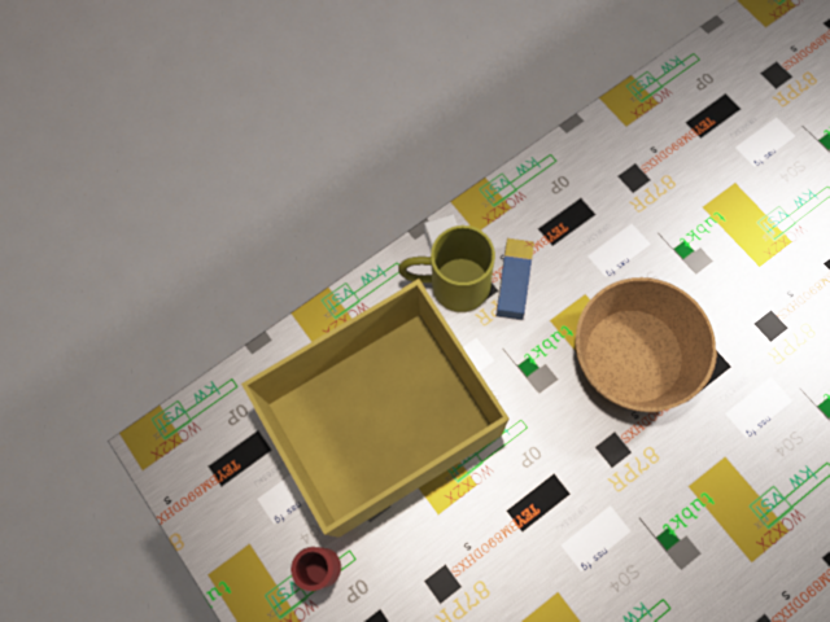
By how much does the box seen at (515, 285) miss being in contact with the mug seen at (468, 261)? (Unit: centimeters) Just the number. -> 1.0
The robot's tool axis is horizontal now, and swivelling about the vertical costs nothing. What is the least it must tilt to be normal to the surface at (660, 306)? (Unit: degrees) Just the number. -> 19
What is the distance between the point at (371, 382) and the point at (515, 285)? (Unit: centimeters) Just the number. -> 19.4
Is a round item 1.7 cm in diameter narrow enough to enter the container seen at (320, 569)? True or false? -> true
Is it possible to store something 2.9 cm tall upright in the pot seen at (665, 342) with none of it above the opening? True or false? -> true
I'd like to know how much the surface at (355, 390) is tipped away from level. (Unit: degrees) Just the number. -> 0
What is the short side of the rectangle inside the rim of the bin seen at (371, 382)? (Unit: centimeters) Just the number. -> 15.9
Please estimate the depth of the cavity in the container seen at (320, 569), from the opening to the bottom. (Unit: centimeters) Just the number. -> 6.3
